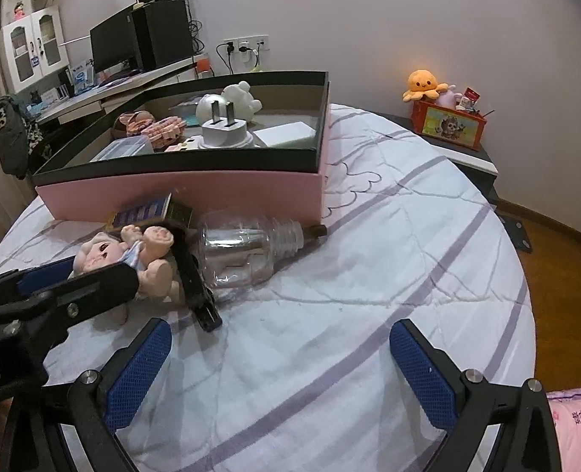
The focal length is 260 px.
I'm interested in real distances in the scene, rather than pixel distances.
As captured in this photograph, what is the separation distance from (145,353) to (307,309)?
7.8cm

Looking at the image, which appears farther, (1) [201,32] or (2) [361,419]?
(1) [201,32]

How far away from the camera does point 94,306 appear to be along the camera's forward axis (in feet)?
0.259

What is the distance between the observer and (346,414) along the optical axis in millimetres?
88

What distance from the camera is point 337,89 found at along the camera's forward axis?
115.5cm

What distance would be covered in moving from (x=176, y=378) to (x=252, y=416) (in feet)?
0.132

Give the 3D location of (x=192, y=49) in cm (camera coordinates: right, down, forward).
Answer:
(-50.9, -100.9, 106.9)

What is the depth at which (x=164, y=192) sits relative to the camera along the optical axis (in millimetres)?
153

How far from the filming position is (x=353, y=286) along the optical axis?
0.134m

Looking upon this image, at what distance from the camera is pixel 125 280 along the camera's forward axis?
0.312 ft

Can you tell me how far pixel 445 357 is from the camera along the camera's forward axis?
0.244 feet

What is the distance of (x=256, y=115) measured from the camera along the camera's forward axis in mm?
310

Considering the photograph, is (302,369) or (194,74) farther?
(194,74)

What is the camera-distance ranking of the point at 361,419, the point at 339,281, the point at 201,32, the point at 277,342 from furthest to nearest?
the point at 201,32, the point at 339,281, the point at 277,342, the point at 361,419

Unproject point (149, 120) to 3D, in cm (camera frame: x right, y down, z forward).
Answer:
(-17.9, -15.2, 27.9)

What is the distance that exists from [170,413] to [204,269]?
0.078m

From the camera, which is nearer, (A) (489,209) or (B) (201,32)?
(A) (489,209)

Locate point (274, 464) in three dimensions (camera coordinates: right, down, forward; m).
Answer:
(-0.005, 0.089, 0.074)

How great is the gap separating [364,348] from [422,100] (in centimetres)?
113.3

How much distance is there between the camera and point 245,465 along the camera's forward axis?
73 millimetres

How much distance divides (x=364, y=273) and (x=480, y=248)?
0.092m

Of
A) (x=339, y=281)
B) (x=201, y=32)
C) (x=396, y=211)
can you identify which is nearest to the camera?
(x=339, y=281)

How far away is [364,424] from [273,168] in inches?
5.05
